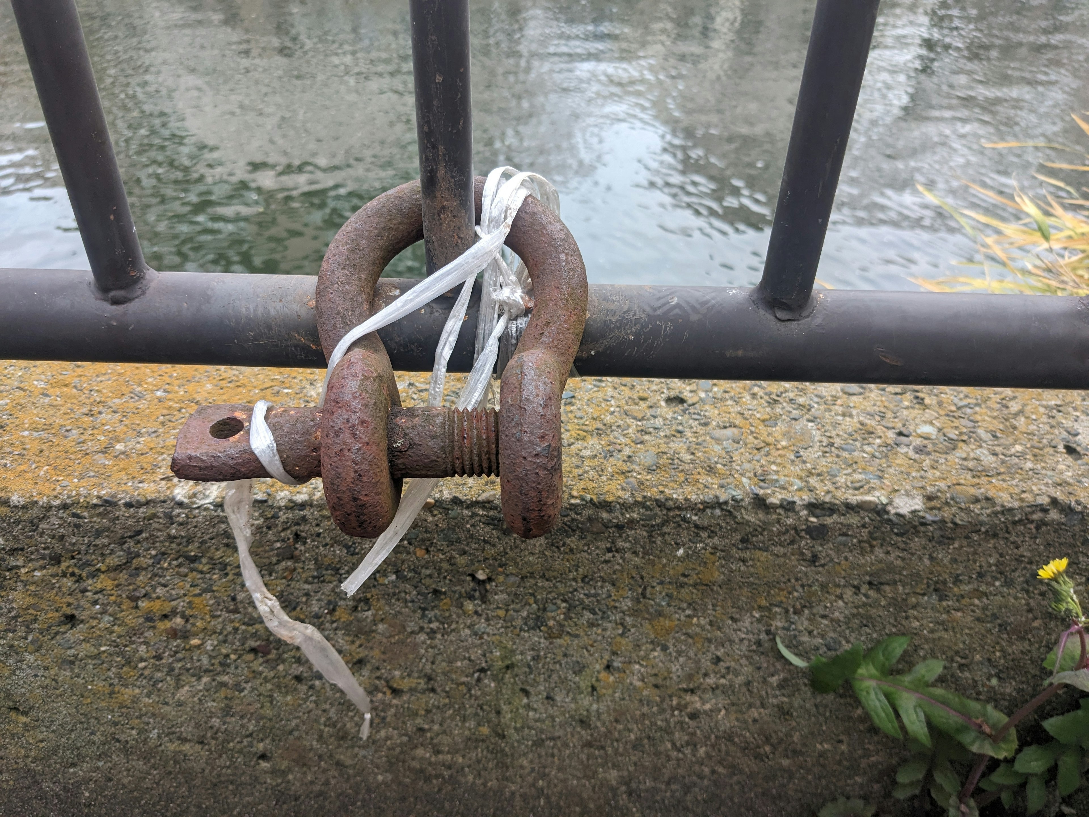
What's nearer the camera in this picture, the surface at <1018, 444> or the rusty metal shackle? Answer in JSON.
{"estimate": "rusty metal shackle"}
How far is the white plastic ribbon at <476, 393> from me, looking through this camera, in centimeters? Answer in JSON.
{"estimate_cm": 43.9}
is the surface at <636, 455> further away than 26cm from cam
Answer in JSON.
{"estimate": true}
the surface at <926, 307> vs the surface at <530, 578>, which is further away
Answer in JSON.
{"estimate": "surface at <530, 578>"}
